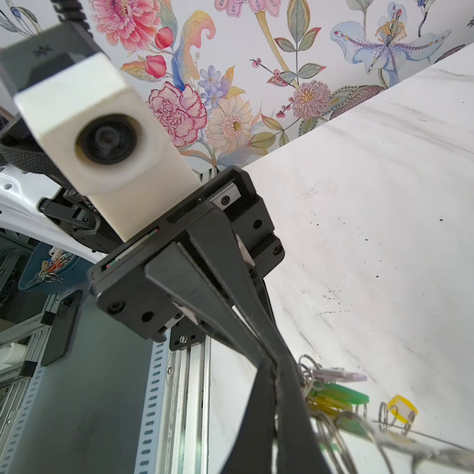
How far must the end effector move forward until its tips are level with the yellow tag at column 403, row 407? 10.5 centimeters
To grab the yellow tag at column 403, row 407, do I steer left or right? right
